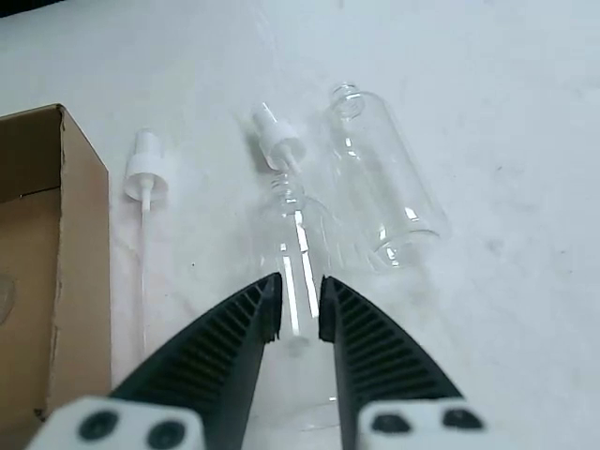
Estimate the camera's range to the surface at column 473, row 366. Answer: Maybe 18.4 cm.
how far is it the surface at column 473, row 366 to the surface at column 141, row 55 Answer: Estimated: 30.7 cm.
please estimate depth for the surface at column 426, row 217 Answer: I'd say 22.6 cm.
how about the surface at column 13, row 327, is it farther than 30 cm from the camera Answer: No.
